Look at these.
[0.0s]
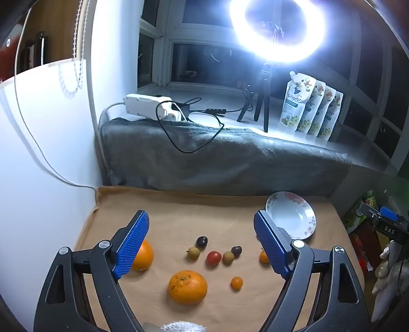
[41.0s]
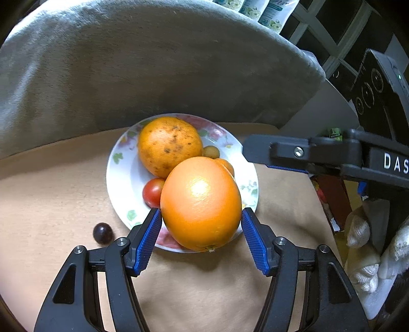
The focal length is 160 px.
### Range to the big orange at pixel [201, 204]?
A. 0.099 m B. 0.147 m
A

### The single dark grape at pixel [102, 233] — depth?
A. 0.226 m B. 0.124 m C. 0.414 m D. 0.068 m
B

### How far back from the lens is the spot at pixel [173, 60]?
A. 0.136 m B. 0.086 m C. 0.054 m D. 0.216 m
A

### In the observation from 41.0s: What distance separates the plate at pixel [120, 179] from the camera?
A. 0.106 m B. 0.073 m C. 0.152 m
C

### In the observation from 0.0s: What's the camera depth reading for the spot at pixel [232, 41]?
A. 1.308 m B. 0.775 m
B

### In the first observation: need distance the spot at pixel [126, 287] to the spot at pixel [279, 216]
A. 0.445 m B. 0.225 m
A

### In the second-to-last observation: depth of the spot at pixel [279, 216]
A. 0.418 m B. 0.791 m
A

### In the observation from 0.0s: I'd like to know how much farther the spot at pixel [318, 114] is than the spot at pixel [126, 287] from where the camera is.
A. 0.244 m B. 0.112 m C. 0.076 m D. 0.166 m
A

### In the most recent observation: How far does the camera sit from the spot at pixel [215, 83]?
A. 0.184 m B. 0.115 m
A

